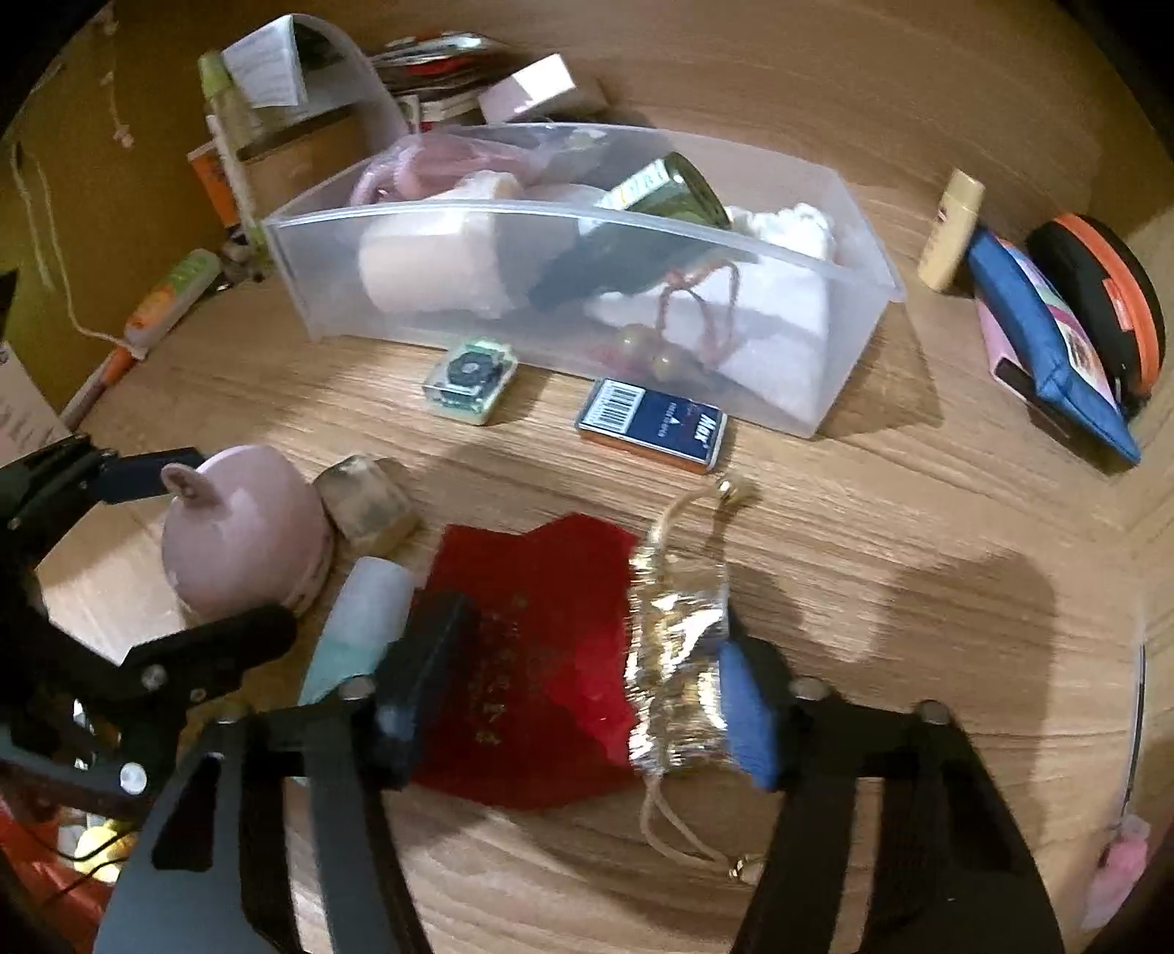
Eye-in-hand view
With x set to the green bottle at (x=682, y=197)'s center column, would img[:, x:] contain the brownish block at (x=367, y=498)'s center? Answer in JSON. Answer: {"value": "no"}
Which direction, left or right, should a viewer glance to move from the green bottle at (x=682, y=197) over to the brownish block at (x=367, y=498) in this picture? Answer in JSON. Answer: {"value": "left"}
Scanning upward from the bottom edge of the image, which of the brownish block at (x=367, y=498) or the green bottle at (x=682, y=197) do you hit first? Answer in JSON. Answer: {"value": "the brownish block"}
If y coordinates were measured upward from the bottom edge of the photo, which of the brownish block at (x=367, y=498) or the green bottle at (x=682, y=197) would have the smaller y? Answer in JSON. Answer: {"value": "the brownish block"}
